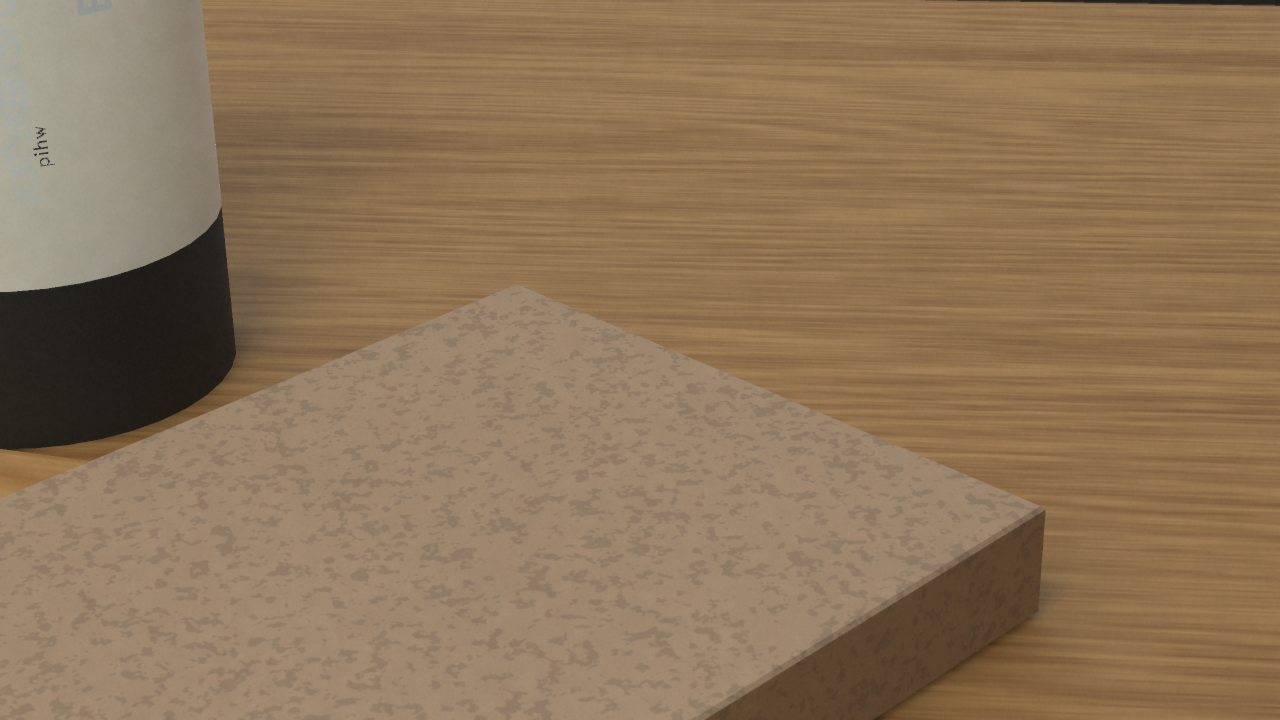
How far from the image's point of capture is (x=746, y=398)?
0.506 m

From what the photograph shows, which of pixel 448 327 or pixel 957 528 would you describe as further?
pixel 448 327

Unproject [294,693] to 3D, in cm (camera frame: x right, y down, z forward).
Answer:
(-6.0, 5.8, 40.9)

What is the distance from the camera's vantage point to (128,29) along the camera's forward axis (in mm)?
514

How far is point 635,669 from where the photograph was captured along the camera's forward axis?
414mm

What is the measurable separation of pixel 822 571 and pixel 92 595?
13.7cm

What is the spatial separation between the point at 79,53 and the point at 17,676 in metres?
0.154

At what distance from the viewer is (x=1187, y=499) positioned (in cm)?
51.6

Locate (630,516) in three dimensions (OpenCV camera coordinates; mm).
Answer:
(-2, 31, 462)

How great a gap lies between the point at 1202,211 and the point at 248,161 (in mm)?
279

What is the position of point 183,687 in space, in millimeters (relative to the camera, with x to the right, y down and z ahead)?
(-80, 57, 411)

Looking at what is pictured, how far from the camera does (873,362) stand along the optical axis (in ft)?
1.897

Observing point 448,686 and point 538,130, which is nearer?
point 448,686

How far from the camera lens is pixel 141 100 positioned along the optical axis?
20.57 inches

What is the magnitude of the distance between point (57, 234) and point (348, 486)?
0.101m

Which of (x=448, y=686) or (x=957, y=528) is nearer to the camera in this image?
(x=448, y=686)

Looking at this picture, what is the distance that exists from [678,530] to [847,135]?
0.930 ft

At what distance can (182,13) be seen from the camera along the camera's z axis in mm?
530

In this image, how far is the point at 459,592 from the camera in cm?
43.8

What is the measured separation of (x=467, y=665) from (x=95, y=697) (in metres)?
0.065

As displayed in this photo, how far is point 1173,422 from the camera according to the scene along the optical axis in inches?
21.59

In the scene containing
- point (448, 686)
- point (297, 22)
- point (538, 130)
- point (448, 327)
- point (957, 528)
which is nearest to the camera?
point (448, 686)

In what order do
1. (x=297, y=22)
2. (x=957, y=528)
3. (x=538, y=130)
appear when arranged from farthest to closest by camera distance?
(x=297, y=22)
(x=538, y=130)
(x=957, y=528)
